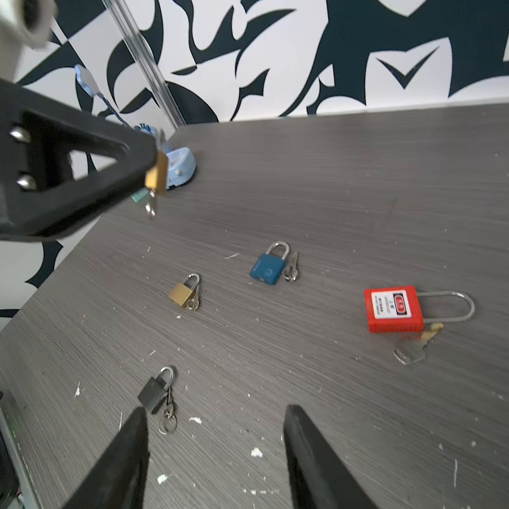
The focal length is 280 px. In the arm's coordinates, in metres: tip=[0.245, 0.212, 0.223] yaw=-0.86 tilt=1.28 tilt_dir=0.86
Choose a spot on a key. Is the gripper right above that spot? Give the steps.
Key: pixel (410, 352)
Going straight down, the gripper lands at: (330, 500)
Gap right in the picture ≈ 0.101 m
Gap up in the picture ≈ 0.095 m
Picture right, in the arm's axes = (cos(yaw), sin(yaw)) = (cos(-0.86), sin(-0.86)) = (0.652, -0.758)
Picture up, in the arm's axes = (-sin(yaw), cos(yaw)) = (0.758, 0.652)
Move = gap right · picture right + gap up · picture up = 0.101 · (0.652, -0.758) + 0.095 · (0.758, 0.652) = (0.138, -0.015) m
New position = tip + move = (0.245, 0.212) + (0.138, -0.015) = (0.383, 0.197) m
Length of the move = √(0.138² + (-0.015)²) = 0.139 m
Lined up (within 0.02 m)? 0.139 ≥ 0.02, so no
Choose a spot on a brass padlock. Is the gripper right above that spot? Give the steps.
Brass padlock: pixel (183, 292)
Going straight down, the gripper lands at: (330, 500)
Gap right in the picture ≈ -0.145 m
Gap up in the picture ≈ 0.234 m
Picture right, in the arm's axes = (cos(yaw), sin(yaw)) = (cos(-0.86), sin(-0.86)) = (0.652, -0.758)
Picture up, in the arm's axes = (-sin(yaw), cos(yaw)) = (0.758, 0.652)
Move = gap right · picture right + gap up · picture up = -0.145 · (0.652, -0.758) + 0.234 · (0.758, 0.652) = (0.083, 0.262) m
New position = tip + move = (0.245, 0.212) + (0.083, 0.262) = (0.328, 0.474) m
Length of the move = √(0.083² + 0.262²) = 0.275 m
Lined up (within 0.02 m)? 0.275 ≥ 0.02, so no
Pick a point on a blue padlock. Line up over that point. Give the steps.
Blue padlock: pixel (268, 267)
Going straight down, the gripper lands at: (330, 500)
Gap right in the picture ≈ -0.013 m
Gap up in the picture ≈ 0.225 m
Picture right, in the arm's axes = (cos(yaw), sin(yaw)) = (cos(-0.86), sin(-0.86)) = (0.652, -0.758)
Picture up, in the arm's axes = (-sin(yaw), cos(yaw)) = (0.758, 0.652)
Move = gap right · picture right + gap up · picture up = -0.013 · (0.652, -0.758) + 0.225 · (0.758, 0.652) = (0.162, 0.157) m
New position = tip + move = (0.245, 0.212) + (0.162, 0.157) = (0.407, 0.369) m
Length of the move = √(0.162² + 0.157²) = 0.226 m
Lined up to begin with (within 0.02 m)? 0.226 ≥ 0.02, so no
